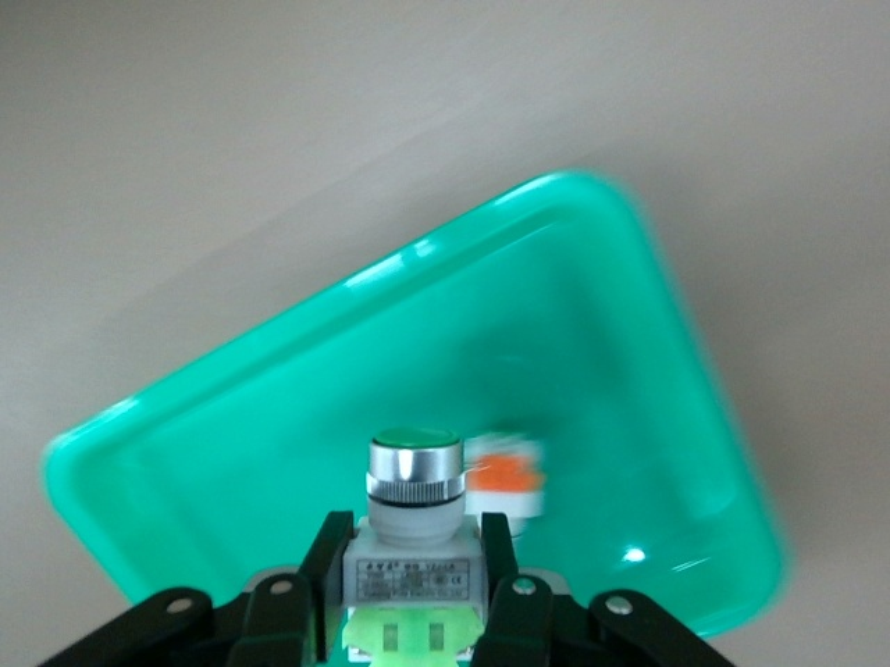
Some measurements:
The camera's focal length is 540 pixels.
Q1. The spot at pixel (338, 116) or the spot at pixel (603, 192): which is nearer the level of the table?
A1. The spot at pixel (338, 116) is lower.

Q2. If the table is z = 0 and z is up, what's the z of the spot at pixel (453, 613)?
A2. Its height is 15.5 cm.

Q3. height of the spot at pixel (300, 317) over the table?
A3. It's 2.8 cm up.

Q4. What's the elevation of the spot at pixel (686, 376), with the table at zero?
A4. It's 2.6 cm up.

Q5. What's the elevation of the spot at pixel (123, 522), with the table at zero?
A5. Its height is 1.8 cm.

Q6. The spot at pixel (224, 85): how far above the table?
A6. Its height is 0.0 cm.

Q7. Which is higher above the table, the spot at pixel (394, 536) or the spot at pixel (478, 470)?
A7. It's the spot at pixel (394, 536).

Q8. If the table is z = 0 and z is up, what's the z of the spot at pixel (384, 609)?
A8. Its height is 15.6 cm.

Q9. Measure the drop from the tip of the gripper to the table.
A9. The drop is 12.8 cm.

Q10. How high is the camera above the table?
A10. It's 26.9 cm up.

